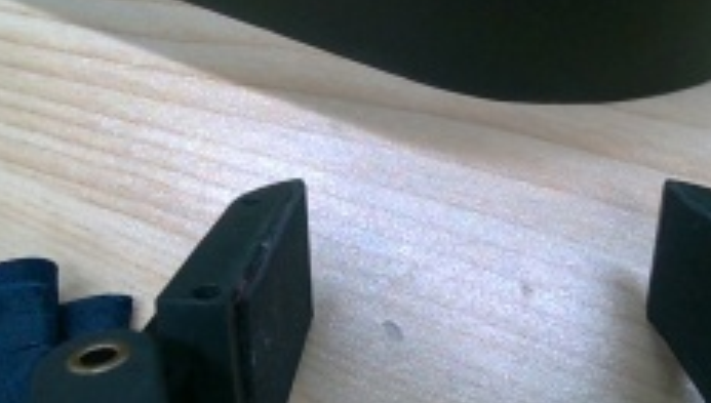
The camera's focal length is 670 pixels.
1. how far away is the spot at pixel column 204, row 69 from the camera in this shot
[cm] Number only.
13.7
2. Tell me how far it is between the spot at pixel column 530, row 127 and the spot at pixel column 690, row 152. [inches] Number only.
1.2
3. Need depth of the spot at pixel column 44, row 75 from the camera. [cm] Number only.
13.9
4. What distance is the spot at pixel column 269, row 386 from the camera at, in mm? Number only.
76
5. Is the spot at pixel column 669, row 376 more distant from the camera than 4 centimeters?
Yes
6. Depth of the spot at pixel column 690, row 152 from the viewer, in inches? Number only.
4.6
